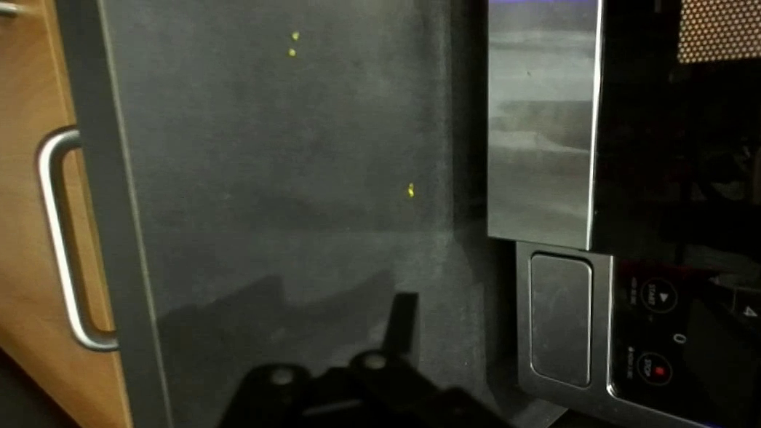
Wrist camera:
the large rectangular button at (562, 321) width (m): 0.032
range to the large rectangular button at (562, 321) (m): 0.267
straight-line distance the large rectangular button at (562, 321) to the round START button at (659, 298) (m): 0.050
